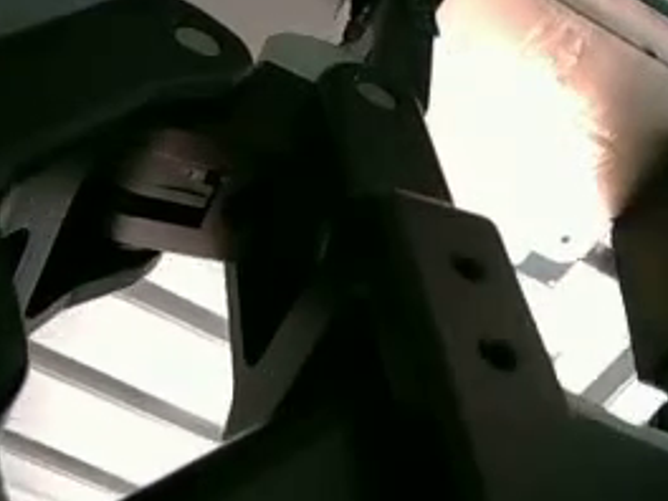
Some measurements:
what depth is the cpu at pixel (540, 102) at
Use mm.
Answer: 147 mm.
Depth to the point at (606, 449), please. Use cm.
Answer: 8.4 cm.
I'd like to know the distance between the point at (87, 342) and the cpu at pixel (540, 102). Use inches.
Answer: 7.5 in.
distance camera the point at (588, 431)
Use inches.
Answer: 3.3 in.
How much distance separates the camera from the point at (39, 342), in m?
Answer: 0.305 m.
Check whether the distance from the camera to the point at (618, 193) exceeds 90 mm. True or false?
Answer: True.
